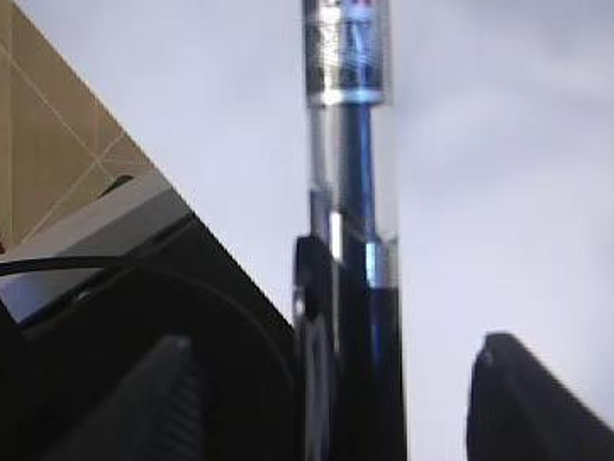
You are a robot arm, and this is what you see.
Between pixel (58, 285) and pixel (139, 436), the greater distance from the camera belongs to pixel (58, 285).
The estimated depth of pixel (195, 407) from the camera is eleven centimetres.
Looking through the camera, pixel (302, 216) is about thirty-four centimetres away.
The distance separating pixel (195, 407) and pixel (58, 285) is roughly sixty-four centimetres.
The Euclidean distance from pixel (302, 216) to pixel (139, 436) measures twenty-five centimetres.
